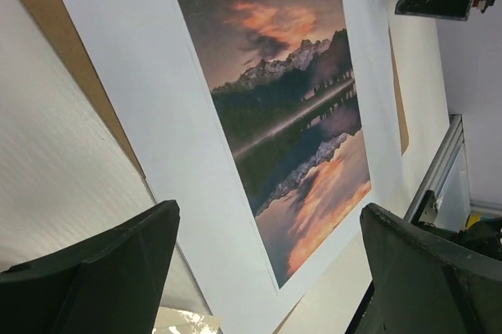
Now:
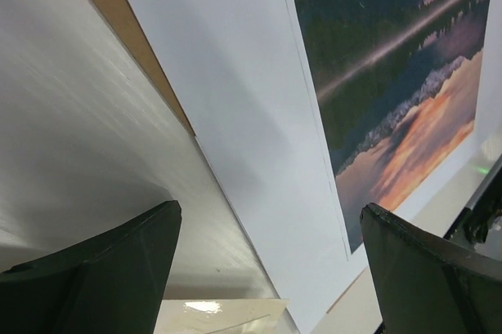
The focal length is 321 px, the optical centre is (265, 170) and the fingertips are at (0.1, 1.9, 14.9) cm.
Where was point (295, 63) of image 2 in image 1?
[215, 132]
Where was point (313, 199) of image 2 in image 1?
[238, 234]
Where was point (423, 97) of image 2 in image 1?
[319, 160]
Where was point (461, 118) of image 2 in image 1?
[358, 179]
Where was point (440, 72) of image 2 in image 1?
[329, 143]
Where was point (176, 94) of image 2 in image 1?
[132, 147]
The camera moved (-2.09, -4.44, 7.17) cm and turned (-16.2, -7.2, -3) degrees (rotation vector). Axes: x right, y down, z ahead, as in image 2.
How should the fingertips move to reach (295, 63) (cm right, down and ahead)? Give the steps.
Match in image 1: (215, 132)
Lens distortion: small
Corrected for the turn = (215, 132) rotated by (16.2, 7.2, 3) degrees = (258, 33)
Shift in x = 258 − 295 = -37 px
Pixels from centre = 258 − 265 = -7 px
Depth = (focal length × move right − pixels from centre × move ahead) ÷ shift = (321 × (-2.09) − (-7) × 7.17) ÷ (-37) = (-670.89 − (-50.19)) ÷ (-37) = -620.7 ÷ (-37) = 16.8 cm
Right of the camera = (x − centre x) × depth ÷ focal length = (295 − 265) × 16.8 ÷ 321 = 1.6 cm
Down from the camera = (y − centre y) × depth ÷ focal length = (63 − 170) × 16.8 ÷ 321 = -5.6 cm
From the fingertips = (right, down, depth) − fingertips = (1.6, -5.6, 16.8) − (0.1, 1.9, 14.9) = (1.5, -7.5, 1.9) cm
If I closed now, would that point be between the fingertips? no
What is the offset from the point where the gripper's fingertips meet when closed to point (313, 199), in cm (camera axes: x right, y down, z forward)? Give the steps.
Match in image 1: (238, 234)
Lens distortion: small
Corrected for the turn = (238, 234) rotated by (16.2, 7.2, 3) degrees = (278, 142)
Shift in y = 142 − 199 = -57 px
Pixels from centre = 142 − 170 = -28 px
Depth = (focal length × move down − pixels from centre × move ahead) ÷ shift = (321 × (-4.44) − (-28) × 7.17) ÷ (-57) = (-1425.24 − (-200.76)) ÷ (-57) = -1224.48 ÷ (-57) = 21.5 cm
Right of the camera = (x − centre x) × depth ÷ focal length = (313 − 265) × 21.5 ÷ 321 = 3.2 cm
Down from the camera = (y − centre y) × depth ÷ focal length = (199 − 170) × 21.5 ÷ 321 = 1.9 cm
From the fingertips = (right, down, depth) − fingertips = (3.2, 1.9, 21.5) − (0.1, 1.9, 14.9) = (3.1, 0.0, 6.6) cm
If I closed now, would that point be between the fingertips? no
